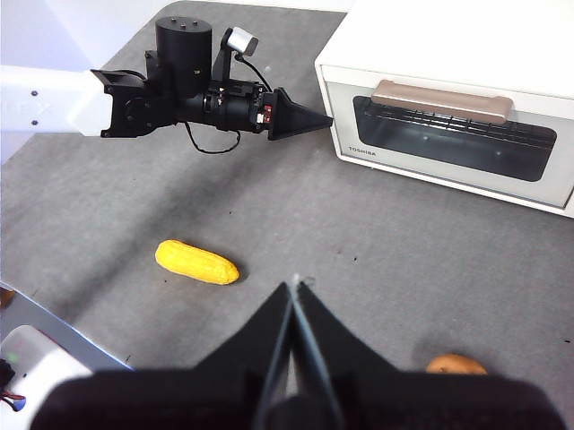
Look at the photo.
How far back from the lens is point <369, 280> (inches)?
~20.5 in
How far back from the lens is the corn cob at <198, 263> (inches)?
~21.7 in
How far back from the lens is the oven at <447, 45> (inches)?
~16.9 in
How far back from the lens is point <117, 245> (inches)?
~25.8 in
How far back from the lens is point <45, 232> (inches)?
~27.8 in
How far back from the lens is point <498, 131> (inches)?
~17.0 in
